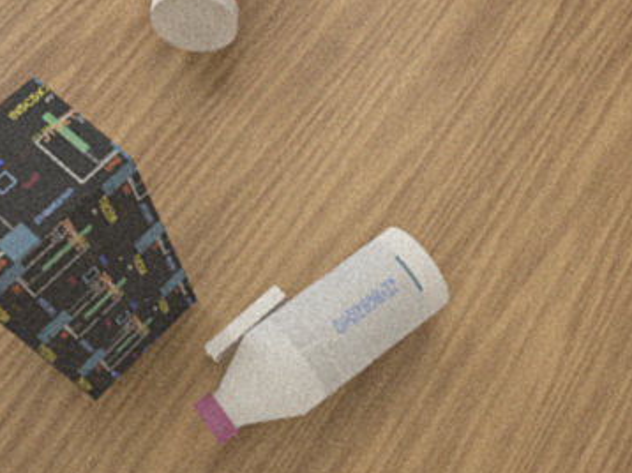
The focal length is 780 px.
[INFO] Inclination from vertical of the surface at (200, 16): 0 deg
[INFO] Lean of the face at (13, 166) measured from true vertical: 90 deg
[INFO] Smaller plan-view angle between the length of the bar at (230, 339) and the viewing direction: 49 deg
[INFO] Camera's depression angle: 65 deg
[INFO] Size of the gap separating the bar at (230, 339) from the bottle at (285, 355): 1.3 centimeters
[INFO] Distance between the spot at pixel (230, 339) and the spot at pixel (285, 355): 6.8 centimeters
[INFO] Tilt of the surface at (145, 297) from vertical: 0 deg
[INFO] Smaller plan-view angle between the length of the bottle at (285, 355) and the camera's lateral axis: 38 deg
